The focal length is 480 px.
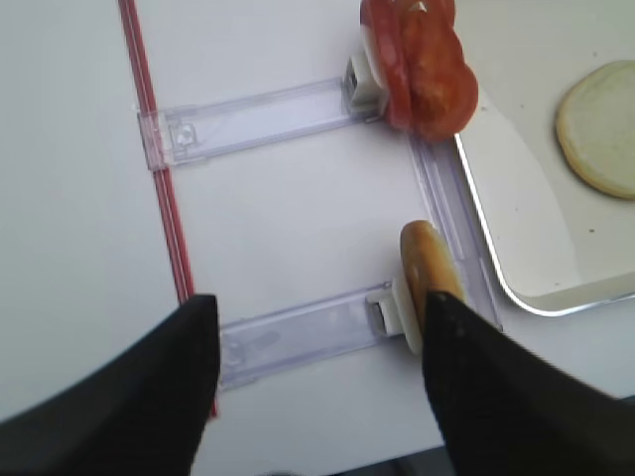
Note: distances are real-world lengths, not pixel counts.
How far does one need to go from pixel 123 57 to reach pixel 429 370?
11.64 inches

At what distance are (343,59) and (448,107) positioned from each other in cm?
8.9

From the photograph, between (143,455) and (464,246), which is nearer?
(143,455)

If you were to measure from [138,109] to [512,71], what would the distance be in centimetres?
24.8

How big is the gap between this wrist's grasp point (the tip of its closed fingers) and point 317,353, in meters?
0.184

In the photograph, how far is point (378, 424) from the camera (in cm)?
29.0

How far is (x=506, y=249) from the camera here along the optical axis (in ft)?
1.011

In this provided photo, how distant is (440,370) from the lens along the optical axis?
0.107m

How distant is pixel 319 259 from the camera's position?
30.5cm

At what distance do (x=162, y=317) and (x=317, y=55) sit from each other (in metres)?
0.197

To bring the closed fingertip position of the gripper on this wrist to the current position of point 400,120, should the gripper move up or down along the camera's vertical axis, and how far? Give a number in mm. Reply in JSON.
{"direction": "up", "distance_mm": 83}

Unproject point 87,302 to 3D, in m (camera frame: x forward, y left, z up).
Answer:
(0.298, 0.140, -0.054)

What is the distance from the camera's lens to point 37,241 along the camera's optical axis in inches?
11.93

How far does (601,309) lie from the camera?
0.998 feet

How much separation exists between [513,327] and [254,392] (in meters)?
0.163

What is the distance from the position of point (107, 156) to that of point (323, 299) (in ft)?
0.543

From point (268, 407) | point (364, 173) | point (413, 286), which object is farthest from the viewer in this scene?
point (364, 173)

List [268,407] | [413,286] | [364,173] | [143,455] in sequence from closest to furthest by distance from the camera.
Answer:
[143,455]
[413,286]
[268,407]
[364,173]

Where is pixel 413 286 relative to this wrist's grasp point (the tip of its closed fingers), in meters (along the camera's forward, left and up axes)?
(0.128, -0.047, -0.009)

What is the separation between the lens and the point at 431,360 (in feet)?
0.370

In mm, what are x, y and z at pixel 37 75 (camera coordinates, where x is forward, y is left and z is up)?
(320, 184, 91)

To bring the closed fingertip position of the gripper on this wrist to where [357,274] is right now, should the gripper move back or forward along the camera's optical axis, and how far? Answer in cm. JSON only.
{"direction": "forward", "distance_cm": 18.3}

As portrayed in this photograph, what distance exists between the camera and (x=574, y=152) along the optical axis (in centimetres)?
30.8

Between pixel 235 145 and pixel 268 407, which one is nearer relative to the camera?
pixel 268 407

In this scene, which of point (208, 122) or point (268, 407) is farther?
point (208, 122)

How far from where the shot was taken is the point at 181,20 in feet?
1.079

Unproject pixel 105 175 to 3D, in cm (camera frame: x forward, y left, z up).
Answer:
(31.1, 13.5, 2.5)
